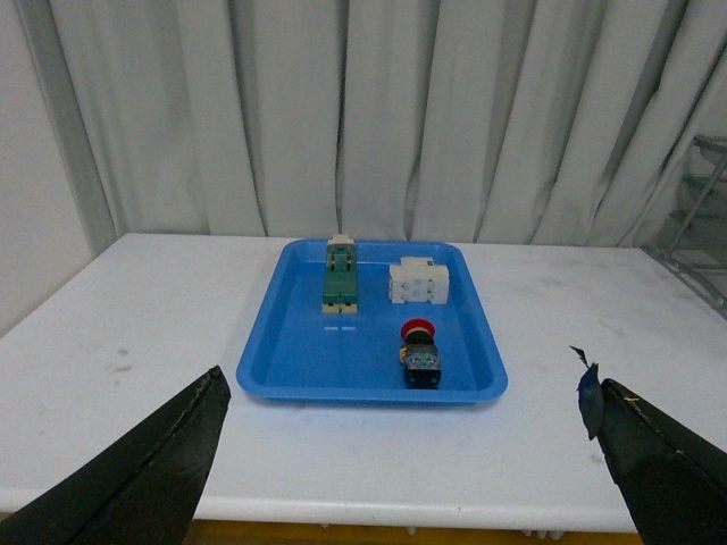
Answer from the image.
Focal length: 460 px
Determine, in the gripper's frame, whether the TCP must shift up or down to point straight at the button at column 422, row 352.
down

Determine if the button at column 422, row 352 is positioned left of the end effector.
no

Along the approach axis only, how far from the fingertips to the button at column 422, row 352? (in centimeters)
28.3 centimeters

